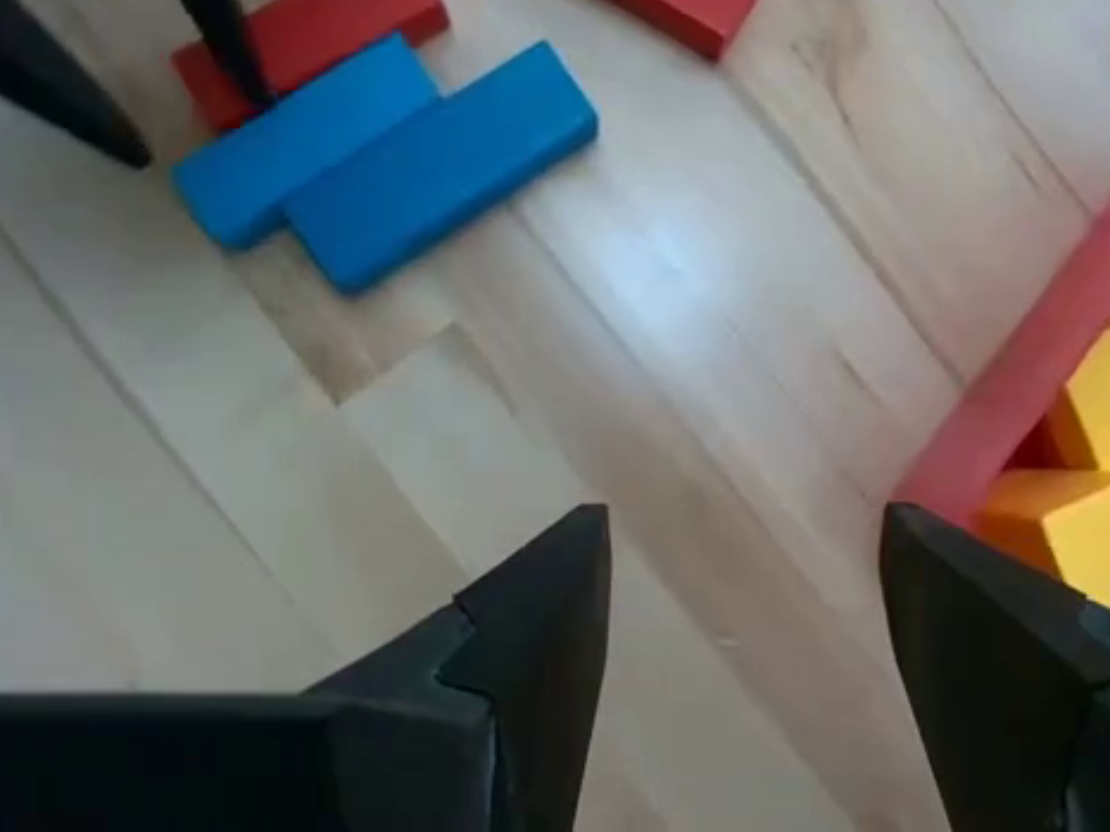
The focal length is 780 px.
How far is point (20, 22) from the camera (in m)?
0.189
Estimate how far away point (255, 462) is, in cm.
22.5
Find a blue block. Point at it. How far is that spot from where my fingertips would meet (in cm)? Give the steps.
Where the fingertips would meet: pixel (746, 539), depth: about 10.9 cm
Blue block: pixel (464, 153), depth: about 22.1 cm
Ahead = object depth - fingertip depth = 22.1 - 10.9 = 11.2 cm
Right of the fingertips: about -7.0 cm
Down from the fingertips: about -9.1 cm
Straight-line distance = sqrt(ahead^2 + right^2 + down^2) = sqrt(11.2^2 + (-7.0)^2 + (-9.1)^2) = 16.0 cm
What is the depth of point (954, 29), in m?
0.252
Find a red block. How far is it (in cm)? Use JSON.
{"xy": [338, 13], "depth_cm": 22.1}
